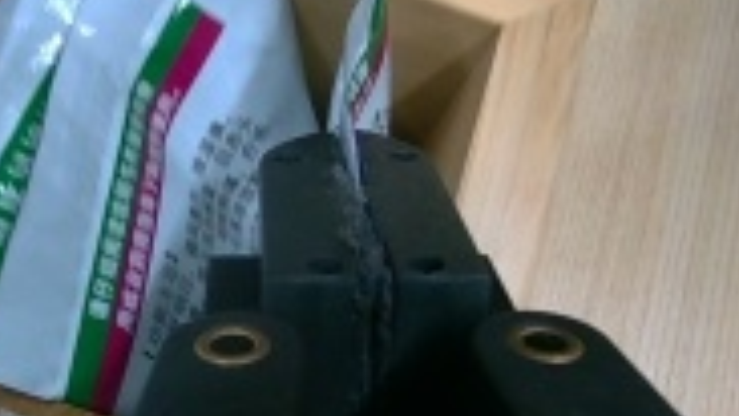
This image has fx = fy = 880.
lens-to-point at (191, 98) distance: 0.120 metres
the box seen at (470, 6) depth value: 0.123 metres
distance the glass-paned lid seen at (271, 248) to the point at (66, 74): no glass-paned lid in view
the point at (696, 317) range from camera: 0.199 metres
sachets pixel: (127, 187)
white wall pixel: not in view
